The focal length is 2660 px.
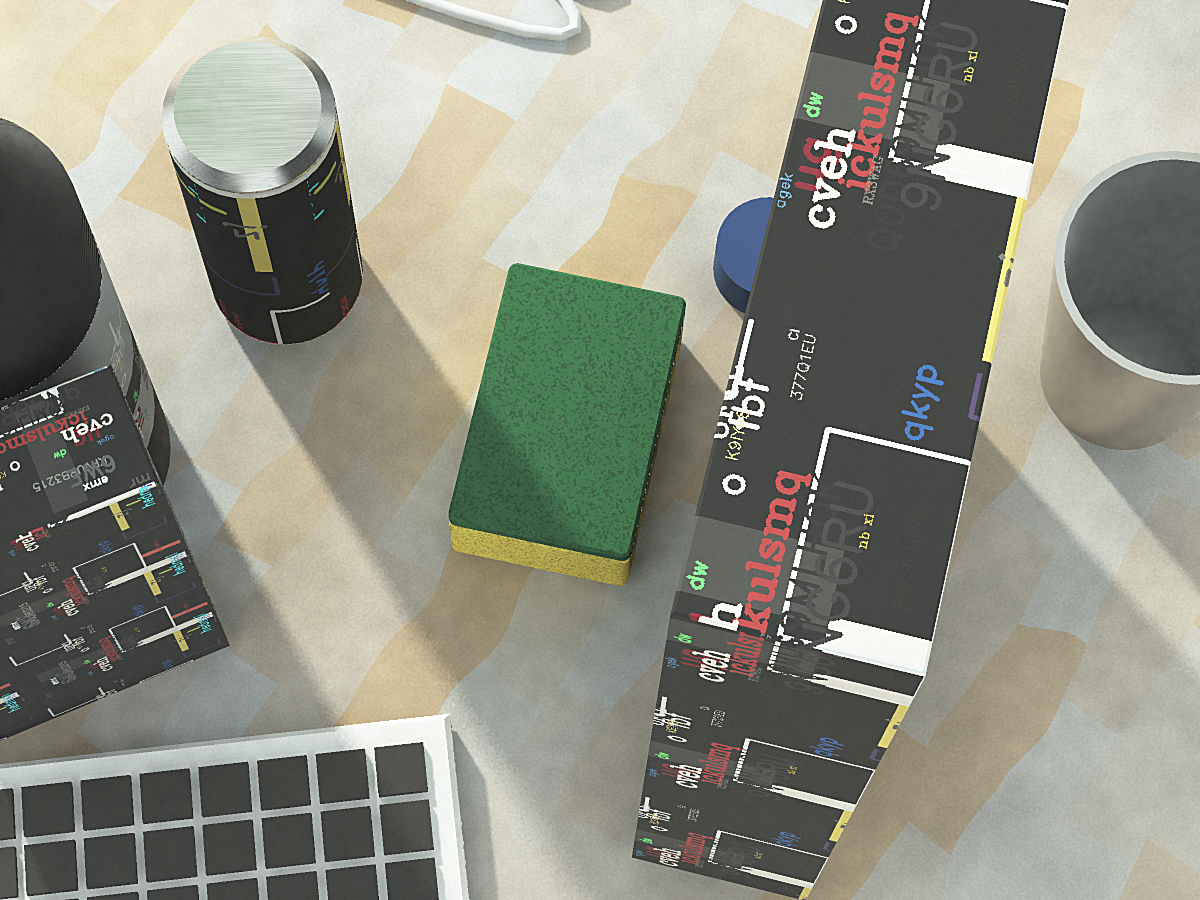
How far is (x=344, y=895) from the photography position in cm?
84.8

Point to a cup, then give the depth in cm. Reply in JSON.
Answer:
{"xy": [1128, 304], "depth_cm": 93.4}

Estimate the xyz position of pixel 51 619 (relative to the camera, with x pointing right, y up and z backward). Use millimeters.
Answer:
(-163, -51, -793)

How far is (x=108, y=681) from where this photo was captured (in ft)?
2.86

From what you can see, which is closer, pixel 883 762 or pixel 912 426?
pixel 912 426

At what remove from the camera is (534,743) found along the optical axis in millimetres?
883

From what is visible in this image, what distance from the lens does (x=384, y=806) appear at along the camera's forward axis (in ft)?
2.81

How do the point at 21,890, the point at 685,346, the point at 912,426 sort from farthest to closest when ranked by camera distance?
1. the point at 685,346
2. the point at 21,890
3. the point at 912,426

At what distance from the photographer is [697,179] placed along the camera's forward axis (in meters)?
0.95

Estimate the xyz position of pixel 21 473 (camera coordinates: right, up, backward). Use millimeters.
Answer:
(-159, -6, -729)

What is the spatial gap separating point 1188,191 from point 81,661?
0.39 metres

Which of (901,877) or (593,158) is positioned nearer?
(901,877)

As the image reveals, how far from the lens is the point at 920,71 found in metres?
0.64

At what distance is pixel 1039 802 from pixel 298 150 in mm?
323

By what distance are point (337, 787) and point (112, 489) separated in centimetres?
17.1

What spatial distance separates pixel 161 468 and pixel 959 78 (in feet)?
1.20

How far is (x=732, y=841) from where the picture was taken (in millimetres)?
807

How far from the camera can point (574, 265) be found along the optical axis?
3.084 feet
